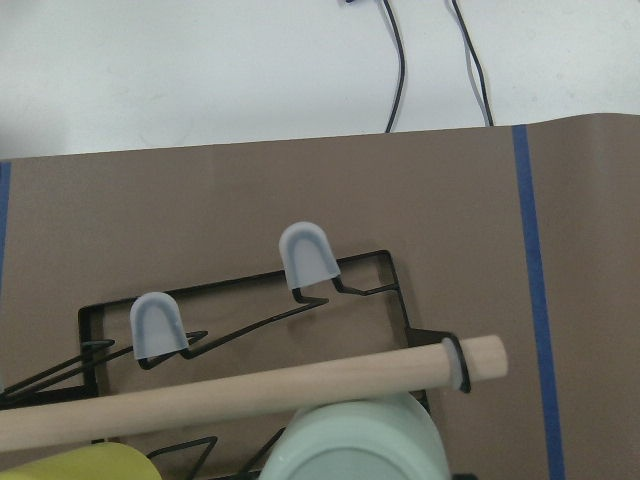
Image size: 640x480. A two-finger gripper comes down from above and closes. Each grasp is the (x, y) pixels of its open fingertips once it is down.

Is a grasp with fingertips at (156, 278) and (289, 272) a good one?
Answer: No

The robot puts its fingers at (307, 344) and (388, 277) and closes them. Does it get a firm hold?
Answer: No

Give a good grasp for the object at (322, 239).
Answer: [[270, 295], [350, 231]]

